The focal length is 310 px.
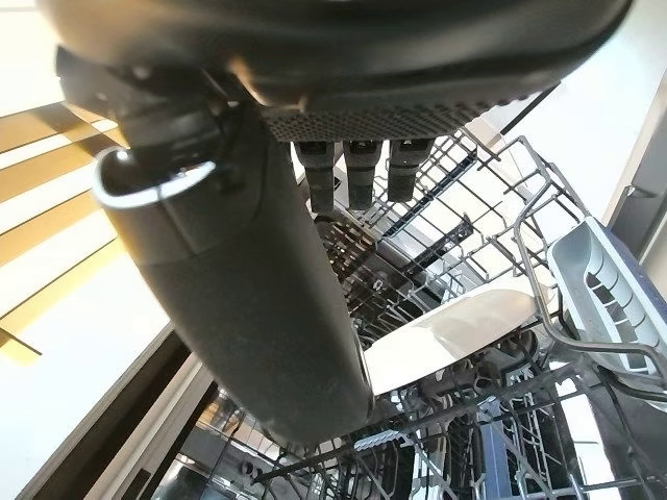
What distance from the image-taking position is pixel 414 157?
0.13 m

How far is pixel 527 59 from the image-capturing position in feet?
0.15

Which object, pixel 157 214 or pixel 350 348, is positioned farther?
pixel 350 348

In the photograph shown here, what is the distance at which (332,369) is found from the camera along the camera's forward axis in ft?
0.28

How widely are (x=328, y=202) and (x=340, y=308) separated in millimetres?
88

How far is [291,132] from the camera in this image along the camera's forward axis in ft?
0.25

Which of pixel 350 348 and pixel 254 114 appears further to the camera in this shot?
pixel 350 348

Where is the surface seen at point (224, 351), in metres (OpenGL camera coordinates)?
(-0.024, -0.020, -0.070)

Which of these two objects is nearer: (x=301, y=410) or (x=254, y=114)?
(x=254, y=114)

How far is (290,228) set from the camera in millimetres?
62

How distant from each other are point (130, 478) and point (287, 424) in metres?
0.16

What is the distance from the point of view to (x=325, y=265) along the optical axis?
0.08 m

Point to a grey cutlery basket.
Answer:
(614, 296)

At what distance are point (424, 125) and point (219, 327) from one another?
6.2 centimetres

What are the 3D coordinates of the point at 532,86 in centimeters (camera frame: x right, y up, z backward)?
(3.3, 2.9, -5.3)

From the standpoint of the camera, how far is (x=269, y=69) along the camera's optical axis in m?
0.05

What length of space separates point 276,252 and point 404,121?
0.04 meters

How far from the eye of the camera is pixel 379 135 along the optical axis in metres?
0.08
